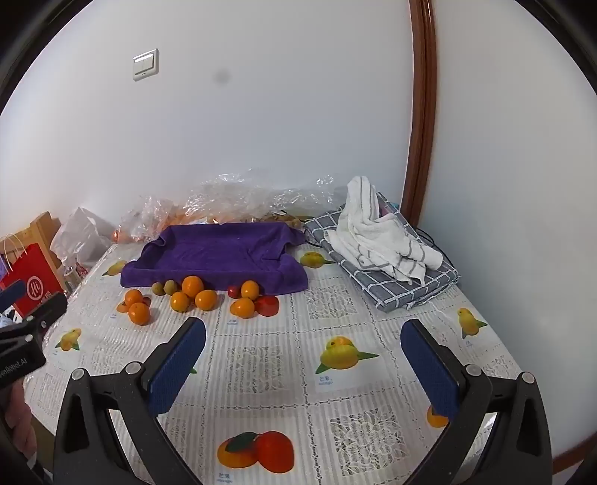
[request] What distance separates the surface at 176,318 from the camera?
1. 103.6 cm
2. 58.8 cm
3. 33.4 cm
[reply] 3. 33.4 cm
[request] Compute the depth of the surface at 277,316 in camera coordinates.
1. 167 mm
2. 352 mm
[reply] 2. 352 mm
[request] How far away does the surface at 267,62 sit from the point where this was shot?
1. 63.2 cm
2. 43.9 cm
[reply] 2. 43.9 cm
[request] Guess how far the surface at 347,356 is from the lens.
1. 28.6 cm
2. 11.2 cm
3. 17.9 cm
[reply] 1. 28.6 cm
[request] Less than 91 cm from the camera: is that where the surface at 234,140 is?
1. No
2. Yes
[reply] 2. Yes
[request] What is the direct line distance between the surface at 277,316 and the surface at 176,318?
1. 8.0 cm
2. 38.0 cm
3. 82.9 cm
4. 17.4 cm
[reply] 4. 17.4 cm
